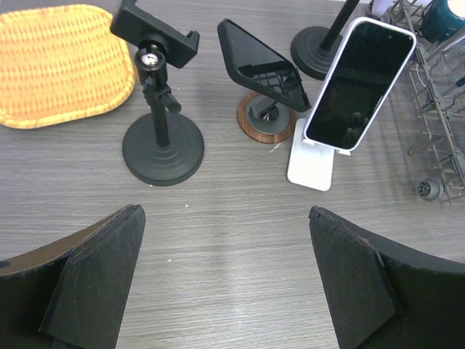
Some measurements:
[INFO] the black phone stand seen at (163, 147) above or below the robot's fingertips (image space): Above
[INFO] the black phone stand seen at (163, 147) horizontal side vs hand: Left
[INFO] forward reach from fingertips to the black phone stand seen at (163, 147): 19.5 cm
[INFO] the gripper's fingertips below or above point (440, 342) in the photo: Above
